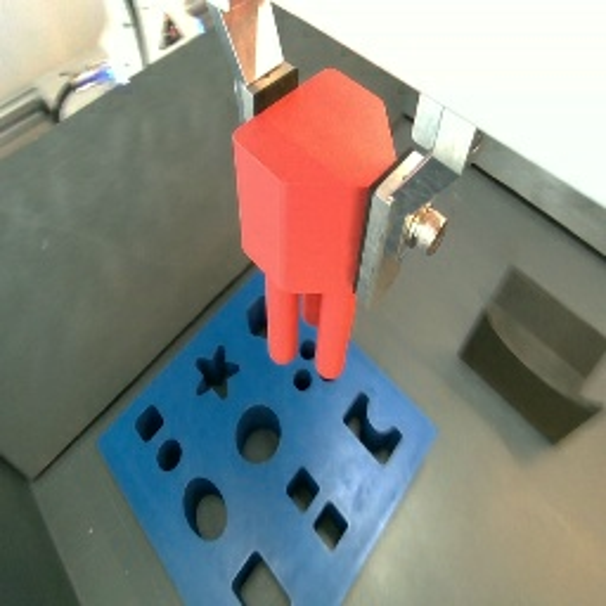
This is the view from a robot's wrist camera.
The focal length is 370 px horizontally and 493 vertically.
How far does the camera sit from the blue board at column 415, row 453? About 34.0 cm from the camera.
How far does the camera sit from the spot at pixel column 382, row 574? About 34.3 cm from the camera.
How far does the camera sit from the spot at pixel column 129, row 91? About 39.5 cm from the camera.
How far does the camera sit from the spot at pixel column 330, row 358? About 17.8 cm from the camera.
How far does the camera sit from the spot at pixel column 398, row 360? About 43.6 cm from the camera.
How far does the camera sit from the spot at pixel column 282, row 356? About 18.5 cm from the camera.
